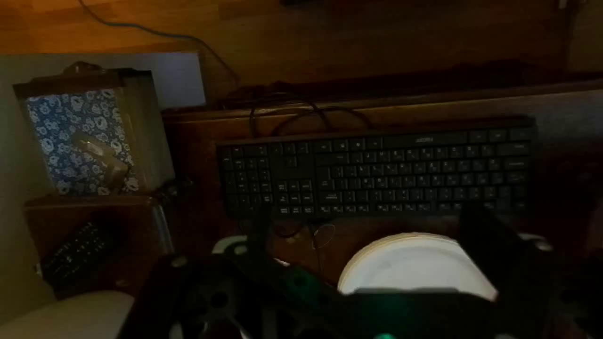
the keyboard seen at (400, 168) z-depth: 48.2 cm
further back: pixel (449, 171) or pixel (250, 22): Pixel (250, 22)
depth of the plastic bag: No plastic bag in view
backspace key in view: Yep
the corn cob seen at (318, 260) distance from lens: Not visible
